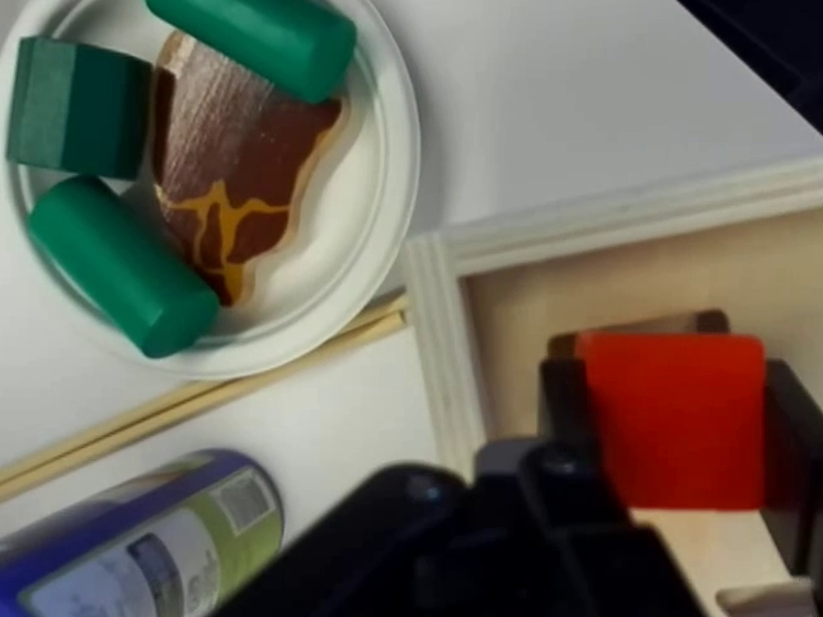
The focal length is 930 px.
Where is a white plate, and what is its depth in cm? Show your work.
Pixel: (318, 278)
Opposite edges: (14, 244), (399, 52)
Span in the image = √((399 − 14)² + (244 − 52)²) = 430 px
Real span ≈ 14.7 cm
Depth = focal length × real span / span in the image = 930 × 14.7 / 430 = 31.8 cm
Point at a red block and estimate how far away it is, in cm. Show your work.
Pixel: (673, 382)
Opposite edges: (669, 509), (671, 335)
Span in the image = √((671 − 669)² + (509 − 335)²) = 174 px
Real span ≈ 3.0 cm
Depth = focal length × real span / span in the image = 930 × 3.0 / 174 = 16.0 cm
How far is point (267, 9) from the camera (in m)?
0.282
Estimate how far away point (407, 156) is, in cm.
29.7
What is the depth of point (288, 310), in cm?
31.4
